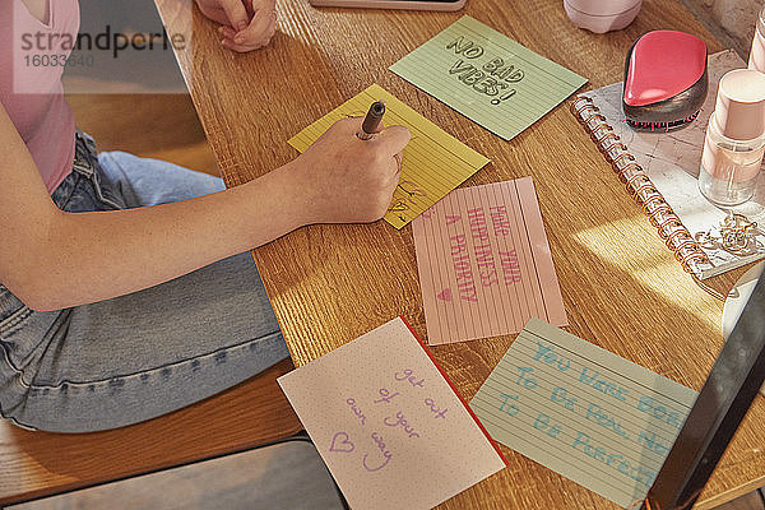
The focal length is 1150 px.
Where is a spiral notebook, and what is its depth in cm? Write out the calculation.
Position in the image: (671, 175)
Opposite edges: (612, 86), (732, 267)
Size in pixels = sqrt((732 - 612)^2 + (267 - 86)^2) = 217 px
Real size: about 19.2 cm
Depth = focal length * real size / size in pixels = 1150 * 19.2 / 217 = 101.8 cm
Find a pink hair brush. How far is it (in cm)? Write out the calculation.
Position in the image: (664, 80)
Opposite edges: (649, 129), (680, 32)
Size in pixels = sqrt((680 - 649)^2 + (129 - 32)^2) = 102 px
Real size: about 9.1 cm
Depth = focal length * real size / size in pixels = 1150 * 9.1 / 102 = 102.6 cm
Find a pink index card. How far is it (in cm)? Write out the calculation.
Position in the image: (486, 263)
Opposite edges: (482, 337), (490, 184)
Size in pixels = sqrt((490 - 482)^2 + (337 - 184)^2) = 153 px
Real size: about 13.0 cm
Depth = focal length * real size / size in pixels = 1150 * 13.0 / 153 = 97.7 cm
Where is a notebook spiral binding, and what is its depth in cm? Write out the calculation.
Position in the image: (641, 190)
Opposite edges: (578, 98), (721, 297)
Size in pixels = sqrt((721 - 578)^2 + (297 - 98)^2) = 245 px
Real size: about 21.4 cm
Depth = focal length * real size / size in pixels = 1150 * 21.4 / 245 = 100.4 cm
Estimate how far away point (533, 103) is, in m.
1.085
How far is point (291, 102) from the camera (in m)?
1.111
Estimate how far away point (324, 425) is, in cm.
90.0
